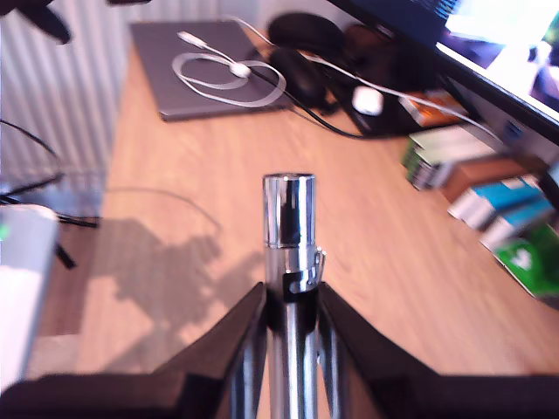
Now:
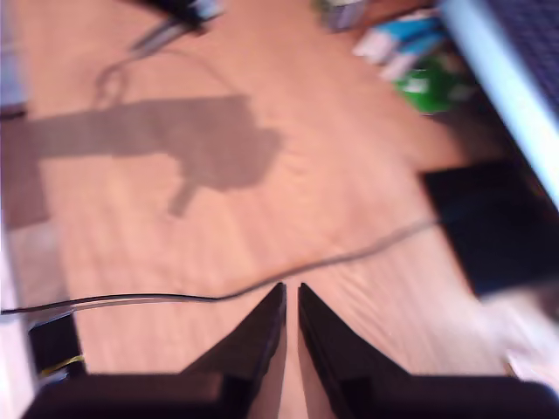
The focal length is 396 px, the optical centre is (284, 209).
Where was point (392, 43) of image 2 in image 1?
[494, 208]
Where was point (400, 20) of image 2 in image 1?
[502, 184]
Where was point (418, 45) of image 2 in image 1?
[523, 214]
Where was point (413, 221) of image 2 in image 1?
out of view
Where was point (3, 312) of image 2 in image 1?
out of view
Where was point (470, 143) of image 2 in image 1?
out of view
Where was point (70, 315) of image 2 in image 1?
out of view
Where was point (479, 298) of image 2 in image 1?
out of view
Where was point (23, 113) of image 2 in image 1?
[94, 228]
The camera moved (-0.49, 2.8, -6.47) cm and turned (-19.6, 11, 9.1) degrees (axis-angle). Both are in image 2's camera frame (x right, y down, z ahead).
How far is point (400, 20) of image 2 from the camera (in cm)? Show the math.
In image 1: (502, 184)
Lens distortion: small
Without the rotation = (502, 184) rotated by (19.6, -11, -9.1) degrees = (409, 18)
Shift in x = 409 - 400 = 9 px, too small to triangulate
Depth ≈ 60.3 cm
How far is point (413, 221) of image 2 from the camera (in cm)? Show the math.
In image 1: out of view, so can't triangulate
Depth ≈ 51.4 cm
